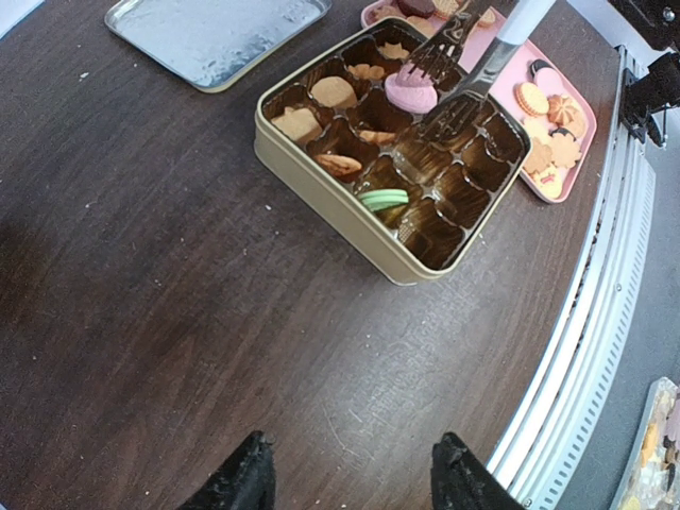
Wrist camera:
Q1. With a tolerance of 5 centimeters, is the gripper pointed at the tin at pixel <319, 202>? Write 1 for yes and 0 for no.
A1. 1

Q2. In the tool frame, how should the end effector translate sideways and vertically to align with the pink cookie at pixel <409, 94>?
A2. Move 4.3 centimeters right and 10.4 centimeters up.

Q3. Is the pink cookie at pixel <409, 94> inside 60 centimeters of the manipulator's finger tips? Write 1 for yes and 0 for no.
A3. 1

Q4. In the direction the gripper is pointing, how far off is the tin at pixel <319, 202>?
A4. About 19.3 centimeters along the axis.

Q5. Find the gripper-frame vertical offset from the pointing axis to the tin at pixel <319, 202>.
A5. It's 2.2 centimeters up in the gripper's frame.

